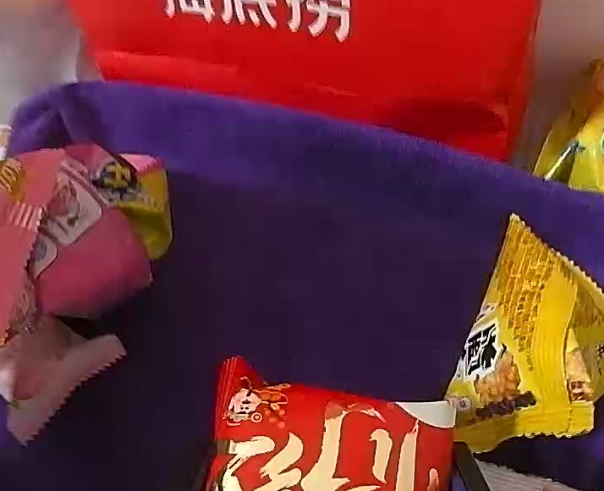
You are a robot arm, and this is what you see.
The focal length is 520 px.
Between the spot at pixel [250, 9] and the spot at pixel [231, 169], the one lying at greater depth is the spot at pixel [231, 169].
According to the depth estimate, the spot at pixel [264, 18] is 20.2 cm from the camera.
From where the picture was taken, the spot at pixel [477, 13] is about 15.6 cm away.
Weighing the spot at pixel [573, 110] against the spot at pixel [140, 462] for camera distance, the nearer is the spot at pixel [140, 462].
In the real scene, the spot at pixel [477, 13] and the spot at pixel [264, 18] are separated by 8.8 cm, point to point.
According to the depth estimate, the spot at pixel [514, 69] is 16.8 cm from the camera.
